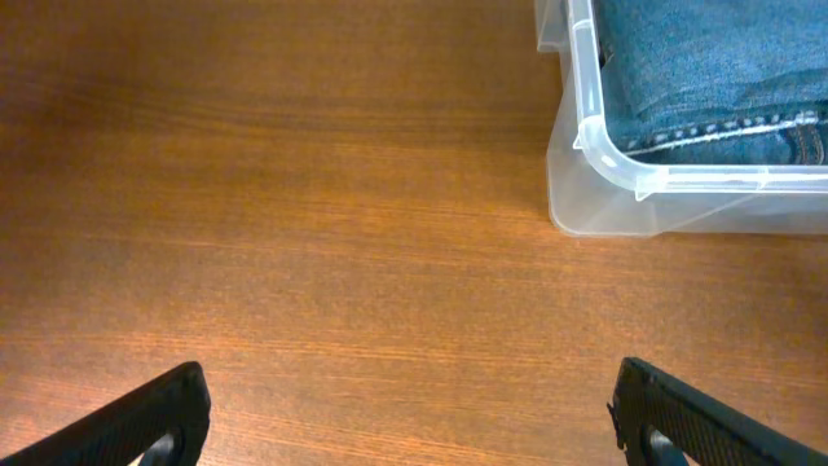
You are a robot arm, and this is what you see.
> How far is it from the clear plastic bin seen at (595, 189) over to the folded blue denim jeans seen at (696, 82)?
around 73 millimeters
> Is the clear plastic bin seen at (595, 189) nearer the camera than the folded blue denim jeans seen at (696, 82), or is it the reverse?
the folded blue denim jeans
